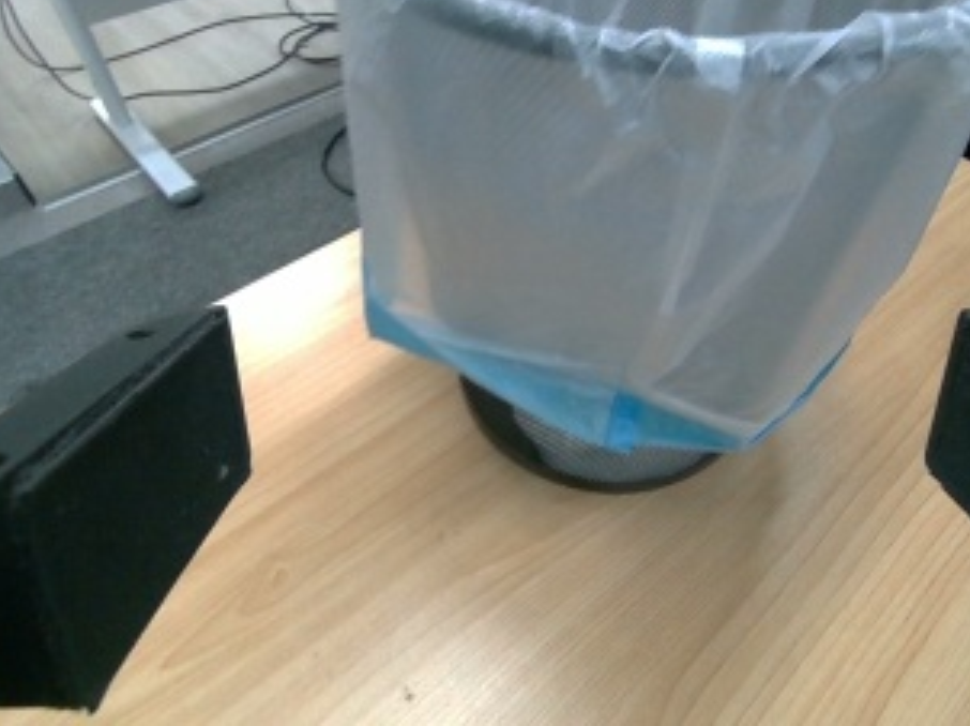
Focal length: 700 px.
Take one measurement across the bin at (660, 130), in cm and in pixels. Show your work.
Physical span ≈ 19.3 cm
Opposite edges: (361, 220), (926, 220)
Span in the image = 926 - 361 = 565 px
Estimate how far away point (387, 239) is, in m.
0.264
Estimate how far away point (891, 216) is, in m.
0.214
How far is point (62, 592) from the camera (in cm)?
6.1
